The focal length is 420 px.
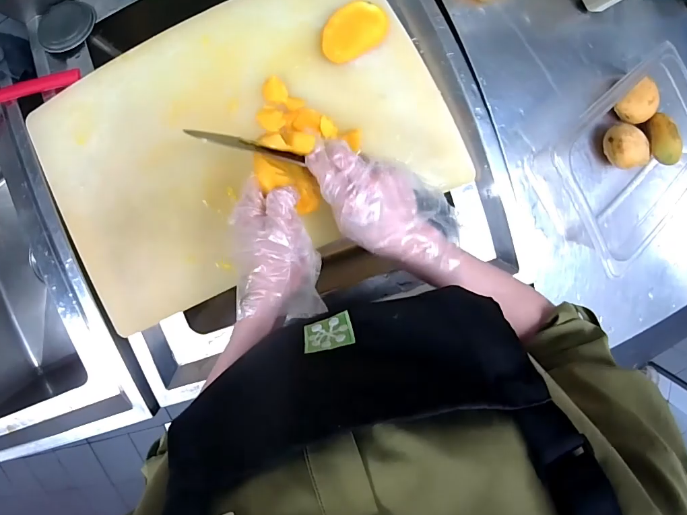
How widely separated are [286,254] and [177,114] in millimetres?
232

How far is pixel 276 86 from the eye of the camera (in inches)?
16.70

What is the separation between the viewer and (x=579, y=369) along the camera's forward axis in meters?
0.274

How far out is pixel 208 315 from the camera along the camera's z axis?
0.460m

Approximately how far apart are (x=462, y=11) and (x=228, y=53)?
0.933 ft

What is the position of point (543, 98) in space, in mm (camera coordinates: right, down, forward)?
(260, -207, 462)

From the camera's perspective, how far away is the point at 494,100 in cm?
45.7

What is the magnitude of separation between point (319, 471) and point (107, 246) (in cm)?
37.1

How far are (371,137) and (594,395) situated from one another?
338 mm

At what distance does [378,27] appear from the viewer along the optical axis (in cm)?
42.9

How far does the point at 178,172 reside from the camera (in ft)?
1.418

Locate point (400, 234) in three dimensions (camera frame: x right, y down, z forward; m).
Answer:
(0.049, -0.021, 0.359)

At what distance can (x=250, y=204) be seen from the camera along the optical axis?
34.4 cm

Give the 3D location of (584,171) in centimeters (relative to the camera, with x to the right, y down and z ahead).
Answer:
(32.2, -12.2, 47.7)

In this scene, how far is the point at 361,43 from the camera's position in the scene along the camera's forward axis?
428 millimetres

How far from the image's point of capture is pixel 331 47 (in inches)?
16.67
